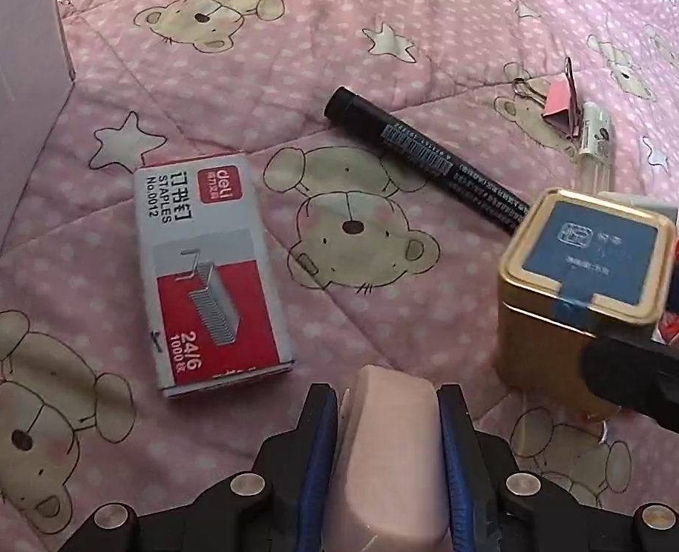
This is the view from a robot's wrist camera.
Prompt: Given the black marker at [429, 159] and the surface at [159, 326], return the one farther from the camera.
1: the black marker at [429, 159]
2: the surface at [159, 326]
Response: 1

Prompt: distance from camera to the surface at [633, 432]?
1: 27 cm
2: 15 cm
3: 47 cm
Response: 2

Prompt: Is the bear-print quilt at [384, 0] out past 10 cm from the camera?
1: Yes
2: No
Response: 1

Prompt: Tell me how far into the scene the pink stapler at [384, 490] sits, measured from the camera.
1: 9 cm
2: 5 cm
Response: 1

